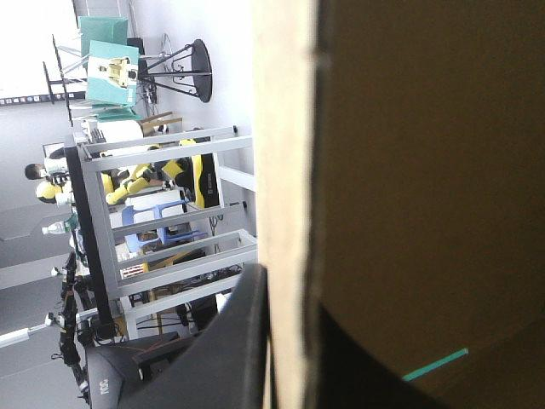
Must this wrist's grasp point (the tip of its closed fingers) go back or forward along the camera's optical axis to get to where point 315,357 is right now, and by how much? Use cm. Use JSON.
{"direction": "back", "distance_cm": 4.7}

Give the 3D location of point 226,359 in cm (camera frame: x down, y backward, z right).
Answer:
(3.0, -7.2, -0.7)

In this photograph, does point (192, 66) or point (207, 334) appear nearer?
point (207, 334)

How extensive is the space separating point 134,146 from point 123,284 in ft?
2.597

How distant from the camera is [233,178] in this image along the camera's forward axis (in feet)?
9.036

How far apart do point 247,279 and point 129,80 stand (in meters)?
2.982

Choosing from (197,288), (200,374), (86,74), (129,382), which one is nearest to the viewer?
(200,374)

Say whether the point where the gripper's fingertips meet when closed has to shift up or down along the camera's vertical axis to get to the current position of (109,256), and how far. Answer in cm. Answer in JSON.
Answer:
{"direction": "down", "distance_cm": 26.7}

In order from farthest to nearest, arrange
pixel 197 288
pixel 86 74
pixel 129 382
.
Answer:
1. pixel 86 74
2. pixel 197 288
3. pixel 129 382

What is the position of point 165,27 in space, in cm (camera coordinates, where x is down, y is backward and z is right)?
(-132.5, -360.3, -87.9)

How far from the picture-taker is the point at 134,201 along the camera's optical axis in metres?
3.847

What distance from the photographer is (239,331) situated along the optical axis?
0.268ft

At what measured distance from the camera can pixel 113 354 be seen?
5.256 feet

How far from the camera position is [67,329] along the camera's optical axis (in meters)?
1.811

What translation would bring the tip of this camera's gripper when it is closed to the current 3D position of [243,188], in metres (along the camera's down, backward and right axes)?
(0.005, -2.771, -0.180)

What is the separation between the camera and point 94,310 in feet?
6.234

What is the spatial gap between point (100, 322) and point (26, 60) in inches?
130.88

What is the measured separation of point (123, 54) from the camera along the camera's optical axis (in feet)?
9.200

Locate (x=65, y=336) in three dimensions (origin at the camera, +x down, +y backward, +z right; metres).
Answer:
(0.654, -1.812, -0.868)

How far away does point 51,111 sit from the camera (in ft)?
14.179

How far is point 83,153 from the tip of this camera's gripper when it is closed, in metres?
1.701

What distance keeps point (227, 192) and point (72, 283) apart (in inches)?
49.53

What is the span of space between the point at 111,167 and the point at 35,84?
3.166 meters

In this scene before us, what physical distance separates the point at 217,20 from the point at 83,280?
1.727m

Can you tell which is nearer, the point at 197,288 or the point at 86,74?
the point at 197,288

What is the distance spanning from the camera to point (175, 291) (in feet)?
7.271

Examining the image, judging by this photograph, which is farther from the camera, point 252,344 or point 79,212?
point 79,212
